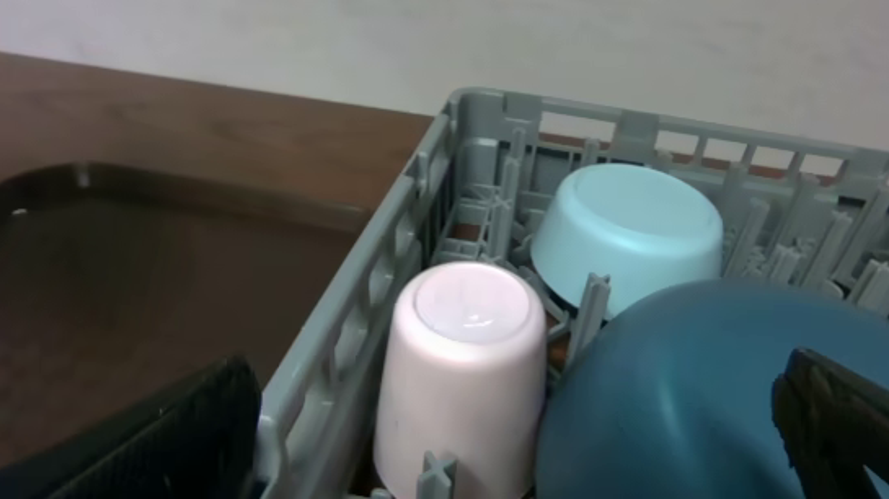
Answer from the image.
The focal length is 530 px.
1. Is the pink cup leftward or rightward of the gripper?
Left.
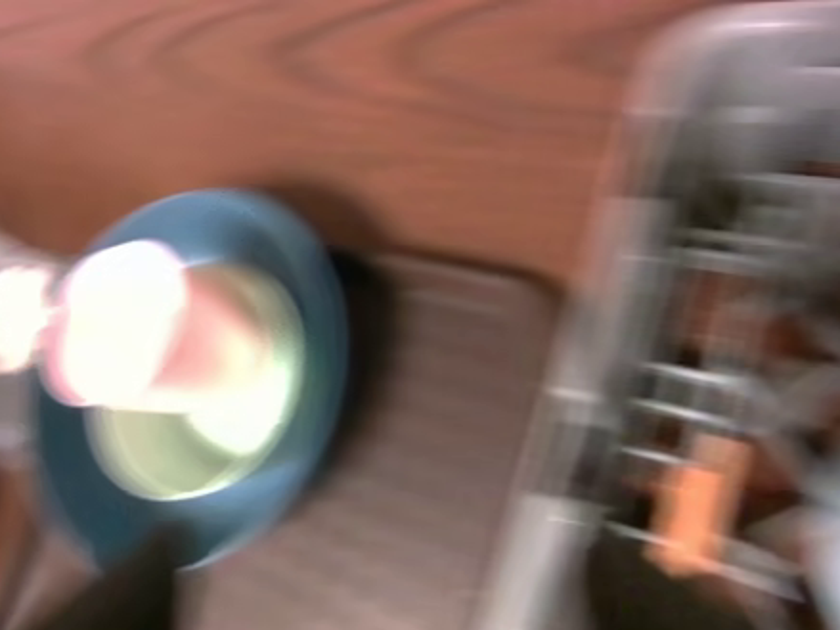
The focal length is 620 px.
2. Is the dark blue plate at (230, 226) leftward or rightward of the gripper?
Left.
